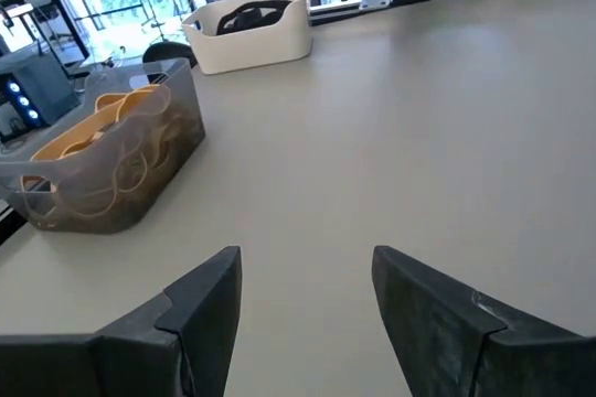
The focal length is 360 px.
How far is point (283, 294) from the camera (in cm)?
22.2
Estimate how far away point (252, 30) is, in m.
0.517
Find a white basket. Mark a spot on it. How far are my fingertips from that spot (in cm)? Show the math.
Where the fingertips would meet: pixel (306, 264), depth: about 11.0 cm
White basket: pixel (276, 43), depth: about 52.3 cm
Forward = object depth - fingertip depth = 52.3 - 11.0 = 41.3 cm
Right of the fingertips: about -0.6 cm
Down from the fingertips: about -25.2 cm
Distance = sqrt(forward^2 + right^2 + down^2) = sqrt(41.3^2 + (-0.6)^2 + (-25.2)^2) = 48.4 cm
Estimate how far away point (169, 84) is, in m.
0.350
